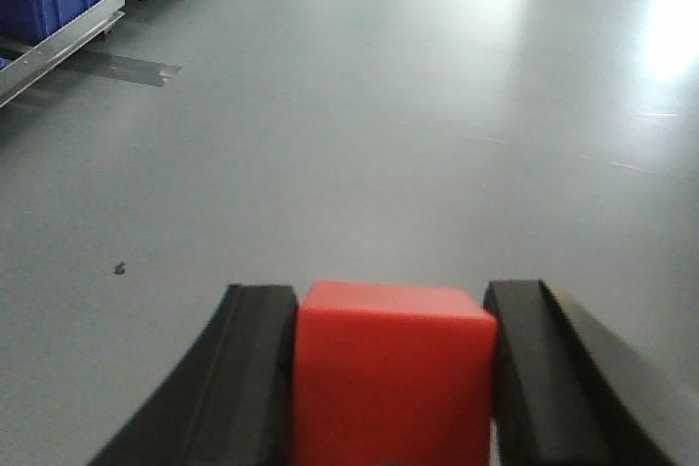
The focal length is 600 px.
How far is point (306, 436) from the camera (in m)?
0.103
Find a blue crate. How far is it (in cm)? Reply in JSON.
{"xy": [33, 15], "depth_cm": 169.5}
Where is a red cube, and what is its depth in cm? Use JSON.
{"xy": [395, 358], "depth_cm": 10.0}
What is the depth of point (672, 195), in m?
1.657
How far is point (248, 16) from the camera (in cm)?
243.0
